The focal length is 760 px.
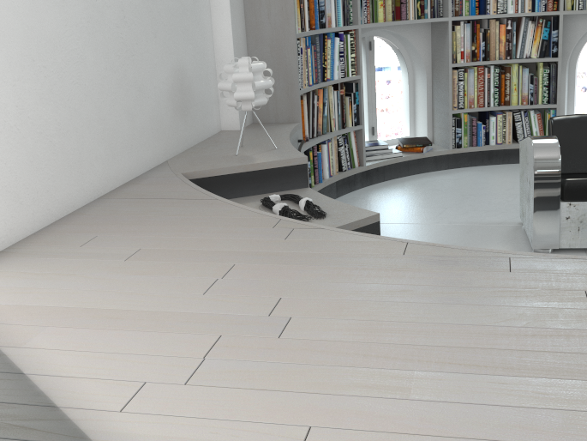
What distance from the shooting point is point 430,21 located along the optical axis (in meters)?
6.12

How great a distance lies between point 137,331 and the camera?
2.08 metres

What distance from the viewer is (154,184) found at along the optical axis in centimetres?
369

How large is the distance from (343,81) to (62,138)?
2928 millimetres

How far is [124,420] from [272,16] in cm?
381

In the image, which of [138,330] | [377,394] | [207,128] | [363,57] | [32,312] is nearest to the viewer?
[377,394]

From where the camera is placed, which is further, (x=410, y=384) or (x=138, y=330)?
(x=138, y=330)

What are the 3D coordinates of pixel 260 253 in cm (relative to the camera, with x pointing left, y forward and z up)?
(11, 263, -11)

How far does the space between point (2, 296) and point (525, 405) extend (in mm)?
1615

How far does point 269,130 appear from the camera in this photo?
4.93 metres

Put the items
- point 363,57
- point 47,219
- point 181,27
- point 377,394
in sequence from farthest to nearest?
point 363,57
point 181,27
point 47,219
point 377,394

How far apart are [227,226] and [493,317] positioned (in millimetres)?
1256

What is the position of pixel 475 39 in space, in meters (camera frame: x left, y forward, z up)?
(-1.52, 6.29, 1.51)

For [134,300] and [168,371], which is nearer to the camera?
[168,371]

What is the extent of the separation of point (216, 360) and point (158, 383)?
0.16 metres

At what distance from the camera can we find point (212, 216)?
10.2ft

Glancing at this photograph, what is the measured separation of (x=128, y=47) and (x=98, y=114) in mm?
454

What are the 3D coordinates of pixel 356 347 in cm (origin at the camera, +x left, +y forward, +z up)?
(-16, 190, -32)

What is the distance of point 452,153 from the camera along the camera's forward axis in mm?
6504

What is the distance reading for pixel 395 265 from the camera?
2.43 metres

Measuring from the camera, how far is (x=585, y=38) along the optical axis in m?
6.59

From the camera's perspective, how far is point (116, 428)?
1.62m
